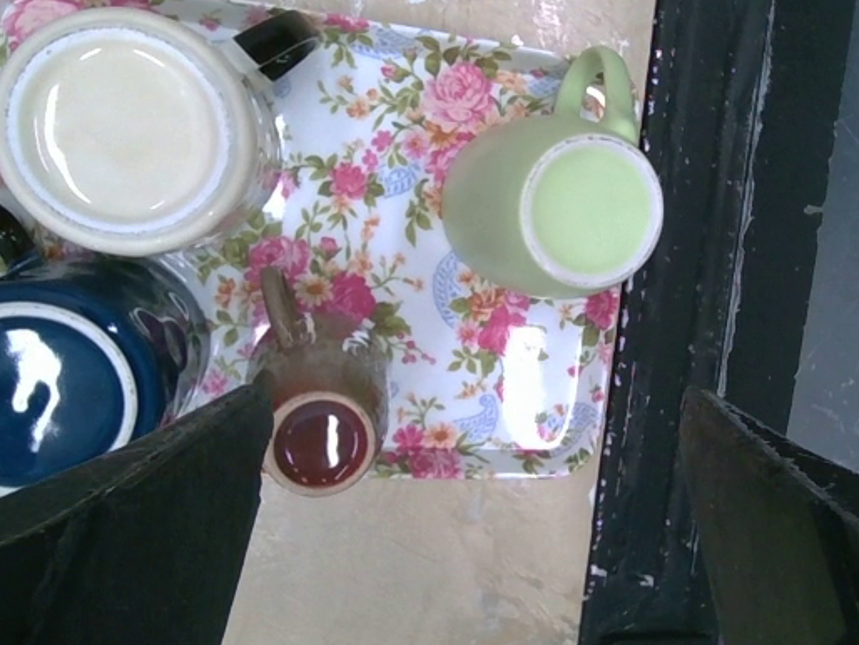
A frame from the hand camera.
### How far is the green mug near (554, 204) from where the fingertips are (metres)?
0.13 meters

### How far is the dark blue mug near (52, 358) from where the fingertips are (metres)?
0.17 meters

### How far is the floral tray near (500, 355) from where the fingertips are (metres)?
0.22 meters

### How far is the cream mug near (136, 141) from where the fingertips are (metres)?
0.17 meters

